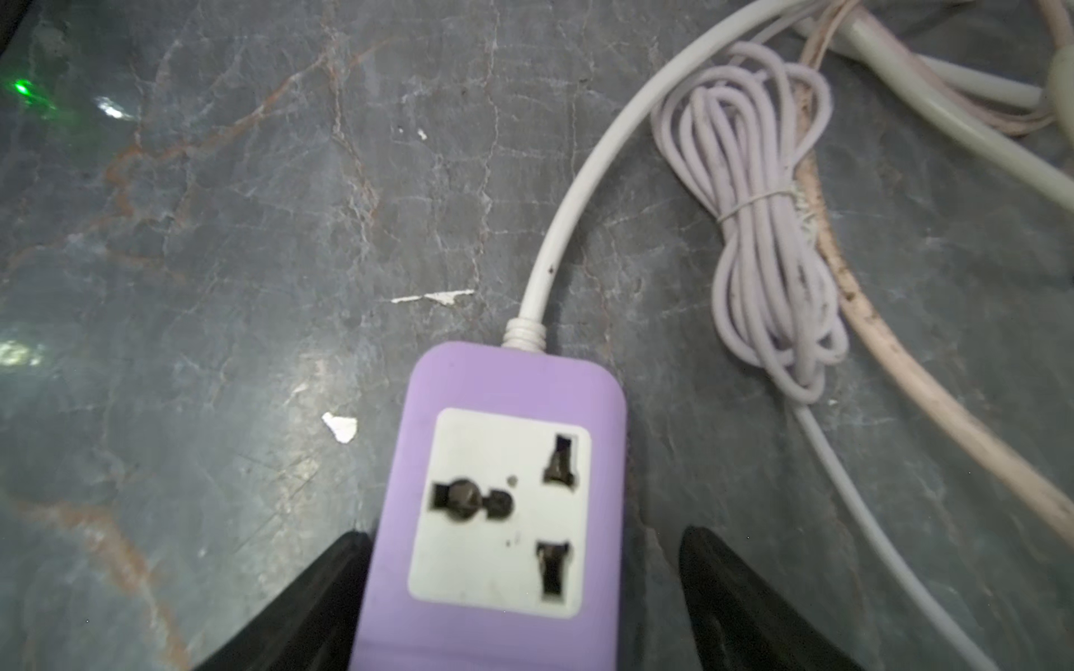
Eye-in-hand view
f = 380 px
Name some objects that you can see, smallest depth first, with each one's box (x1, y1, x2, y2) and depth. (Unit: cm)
- purple power strip: [350, 342, 626, 671]; 7.0 cm
- thick white cable: [503, 0, 804, 351]; 10.3 cm
- white paper scrap: [321, 412, 357, 444]; 10.6 cm
- thick white cable: [651, 42, 998, 671]; 12.3 cm

